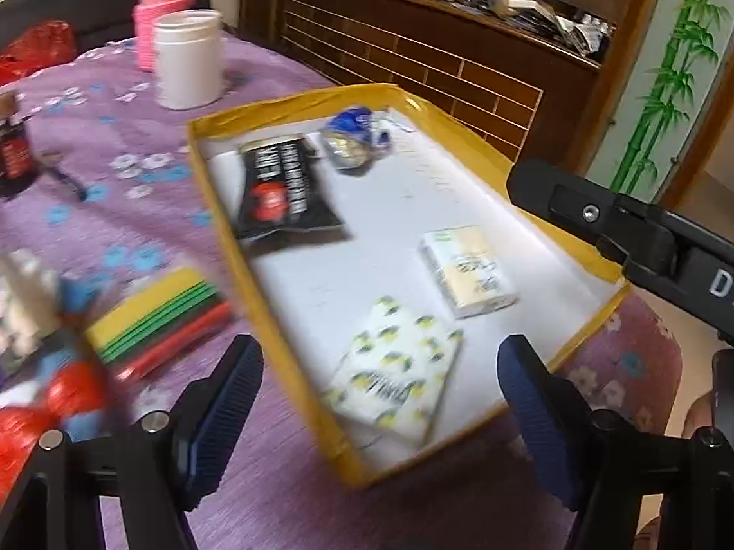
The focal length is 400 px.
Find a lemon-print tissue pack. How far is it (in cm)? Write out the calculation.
Pixel: (387, 384)
Edges: (348, 348), (443, 390)
Apparent size = sqrt((443 - 348)^2 + (390 - 348)^2) = 104 px
Real size ≈ 5.2 cm
Distance = focal length * real size / apparent size = 400 * 5.2 / 104 = 20.0 cm
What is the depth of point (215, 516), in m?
0.138
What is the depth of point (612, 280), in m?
0.260
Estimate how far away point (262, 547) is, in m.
0.132
